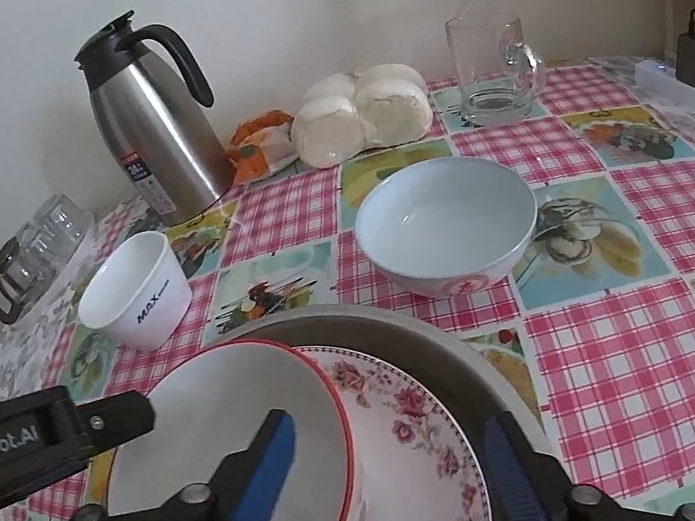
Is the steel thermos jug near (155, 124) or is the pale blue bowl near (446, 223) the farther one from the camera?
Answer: The steel thermos jug.
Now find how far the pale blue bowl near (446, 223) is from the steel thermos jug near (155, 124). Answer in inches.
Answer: 13.9 in.
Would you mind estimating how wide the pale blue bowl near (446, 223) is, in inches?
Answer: 4.5 in.
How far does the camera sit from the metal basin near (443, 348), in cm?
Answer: 17.2 cm.
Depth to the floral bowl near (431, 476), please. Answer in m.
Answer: 0.158 m.
